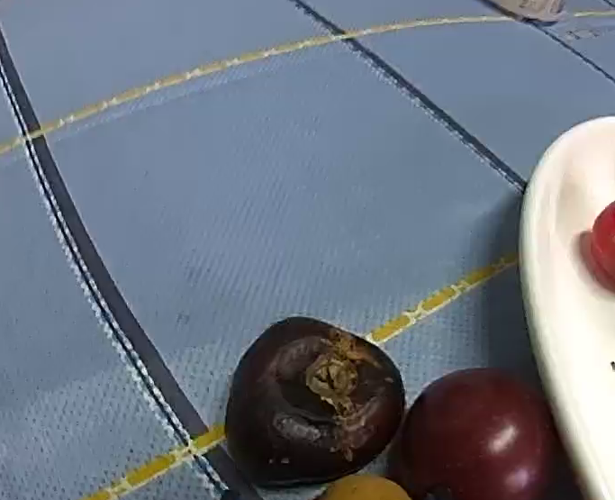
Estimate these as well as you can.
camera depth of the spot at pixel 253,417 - 13 cm
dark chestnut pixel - 312,399
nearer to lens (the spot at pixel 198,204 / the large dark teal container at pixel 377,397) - not in the image
